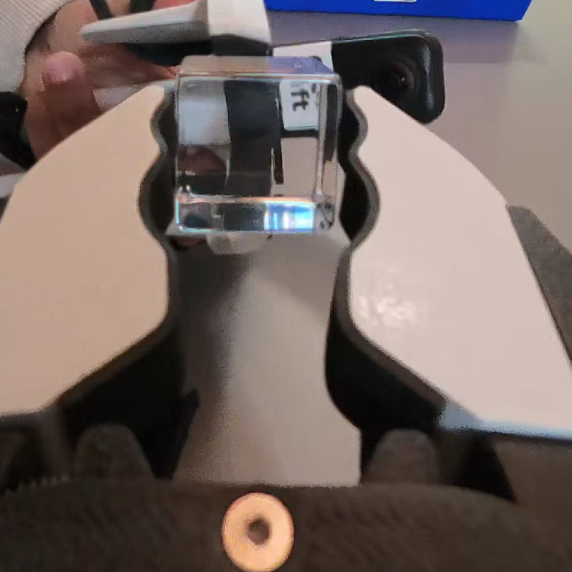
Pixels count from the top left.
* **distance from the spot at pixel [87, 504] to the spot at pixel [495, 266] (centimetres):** 5.9
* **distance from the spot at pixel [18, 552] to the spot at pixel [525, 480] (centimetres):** 4.8
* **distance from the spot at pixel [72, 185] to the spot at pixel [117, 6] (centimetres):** 17.9
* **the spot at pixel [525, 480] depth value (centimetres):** 6.7
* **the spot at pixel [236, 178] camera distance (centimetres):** 13.3
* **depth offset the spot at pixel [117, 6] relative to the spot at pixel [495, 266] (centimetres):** 14.5
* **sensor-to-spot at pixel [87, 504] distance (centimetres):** 5.9
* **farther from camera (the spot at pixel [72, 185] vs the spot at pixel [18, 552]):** spot at pixel [72, 185]
